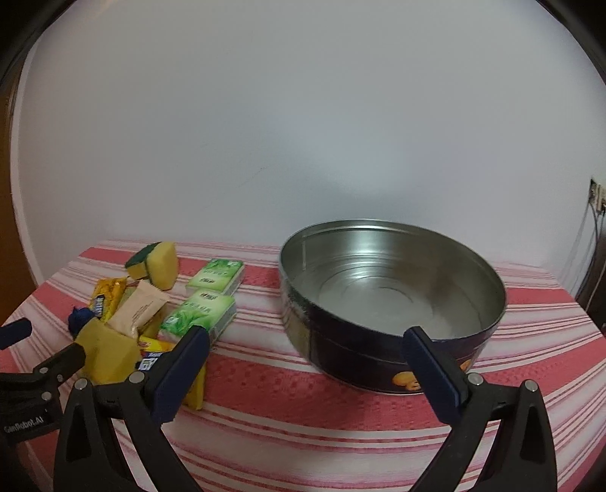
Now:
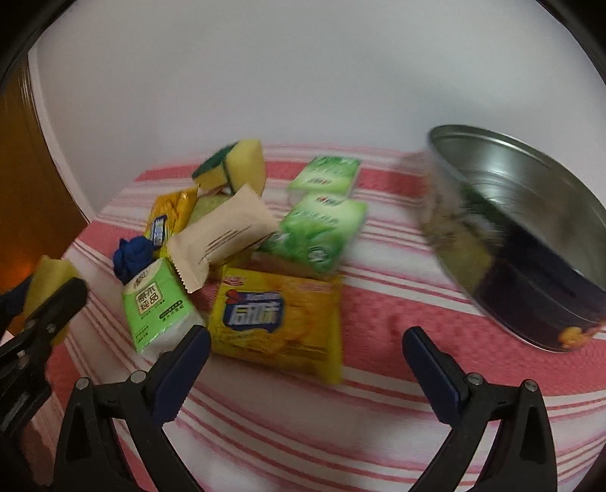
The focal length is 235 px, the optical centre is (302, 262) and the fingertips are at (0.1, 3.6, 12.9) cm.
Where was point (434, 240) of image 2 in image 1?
[285, 321]
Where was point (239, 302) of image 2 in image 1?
[145, 357]
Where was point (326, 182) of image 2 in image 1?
[211, 281]
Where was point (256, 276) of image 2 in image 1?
[156, 342]
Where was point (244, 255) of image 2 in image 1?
[152, 329]
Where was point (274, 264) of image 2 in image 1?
[170, 337]
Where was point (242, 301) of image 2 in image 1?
[146, 356]
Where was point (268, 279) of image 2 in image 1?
[162, 344]
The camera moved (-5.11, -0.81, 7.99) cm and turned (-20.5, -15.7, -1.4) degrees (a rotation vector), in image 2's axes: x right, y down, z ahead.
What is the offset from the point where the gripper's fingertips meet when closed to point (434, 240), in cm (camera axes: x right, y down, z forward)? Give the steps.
Same point in image 1: (285, 321)
Lens distortion: too large to triangulate
Depth by eye ≈ 15.5 cm
Right of the camera ≈ 9.8 cm
Down from the camera ≈ -1.6 cm
Offset = (right, down, depth) - fingertips = (9.8, -1.6, 15.5) - (0.1, 3.6, 12.9) = (9.7, -5.2, 2.6) cm
Between the fingers? no
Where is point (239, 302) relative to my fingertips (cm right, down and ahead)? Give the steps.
Same point in image 1: (145, 357)
Lens distortion: too large to triangulate
Depth by eye ≈ 13.7 cm
Right of the camera ≈ -3.8 cm
Down from the camera ≈ 2.5 cm
Offset = (right, down, depth) - fingertips = (-3.8, 2.5, 13.7) - (0.1, 3.6, 12.9) = (-3.9, -1.1, 0.8) cm
Between the fingers? maybe
